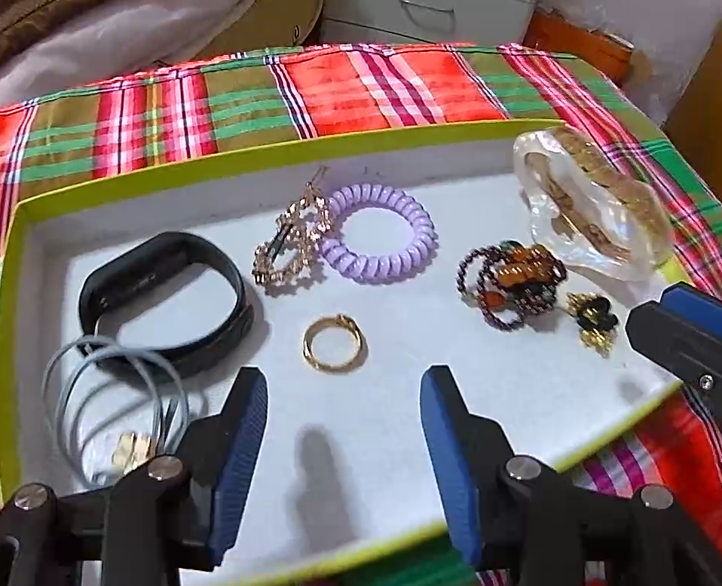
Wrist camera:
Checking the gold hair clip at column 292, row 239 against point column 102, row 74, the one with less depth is the gold hair clip at column 292, row 239.
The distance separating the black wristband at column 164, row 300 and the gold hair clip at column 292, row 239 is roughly 0.057 m.
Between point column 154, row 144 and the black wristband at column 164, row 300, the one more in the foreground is the black wristband at column 164, row 300.
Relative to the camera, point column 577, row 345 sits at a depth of 0.188 m.
